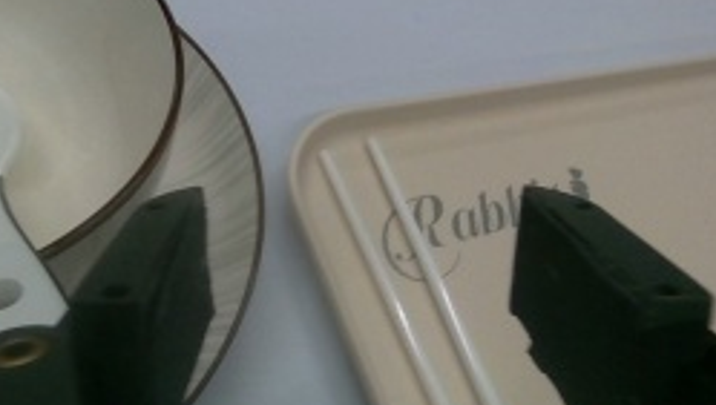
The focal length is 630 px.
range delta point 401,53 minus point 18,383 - 217 millimetres
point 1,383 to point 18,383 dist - 2 millimetres
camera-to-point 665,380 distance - 74 millimetres
